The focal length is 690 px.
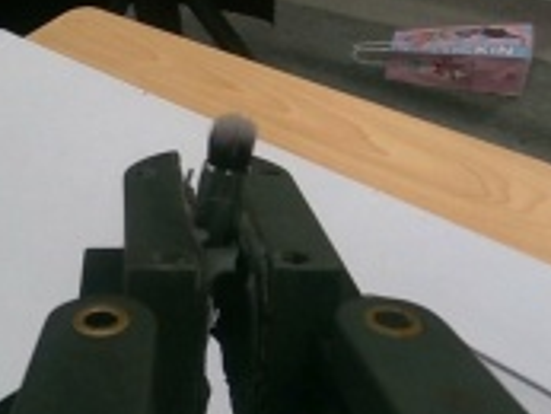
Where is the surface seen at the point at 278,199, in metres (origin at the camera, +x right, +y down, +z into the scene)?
(0.000, -0.001, 0.099)

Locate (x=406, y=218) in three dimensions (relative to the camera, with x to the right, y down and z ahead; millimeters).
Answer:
(73, 6, 427)

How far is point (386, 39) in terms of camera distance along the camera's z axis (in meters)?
1.763

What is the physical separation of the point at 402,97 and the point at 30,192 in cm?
125.6

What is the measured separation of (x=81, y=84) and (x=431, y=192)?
27.8 cm

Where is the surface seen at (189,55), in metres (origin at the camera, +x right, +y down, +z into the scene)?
(-0.076, -0.133, 0.604)

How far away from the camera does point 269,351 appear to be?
82 mm

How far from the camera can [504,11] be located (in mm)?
1761

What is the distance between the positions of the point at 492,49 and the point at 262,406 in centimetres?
156.5

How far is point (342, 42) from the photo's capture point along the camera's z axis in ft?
5.797

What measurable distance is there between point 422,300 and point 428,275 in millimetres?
18

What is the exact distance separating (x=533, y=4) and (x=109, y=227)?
1536 mm

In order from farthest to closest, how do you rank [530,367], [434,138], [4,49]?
[4,49], [434,138], [530,367]

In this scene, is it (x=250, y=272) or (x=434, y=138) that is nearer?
(x=250, y=272)

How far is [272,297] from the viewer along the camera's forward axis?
0.080 m

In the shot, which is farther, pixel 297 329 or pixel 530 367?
pixel 530 367

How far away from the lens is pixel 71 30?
65.1 centimetres

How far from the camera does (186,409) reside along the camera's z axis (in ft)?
0.269

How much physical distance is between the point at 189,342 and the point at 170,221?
0.017 meters

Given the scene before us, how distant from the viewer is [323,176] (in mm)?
454

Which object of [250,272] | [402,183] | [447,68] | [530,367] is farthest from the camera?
[447,68]

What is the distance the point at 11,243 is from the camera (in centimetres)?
42.0

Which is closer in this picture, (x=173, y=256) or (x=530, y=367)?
(x=173, y=256)
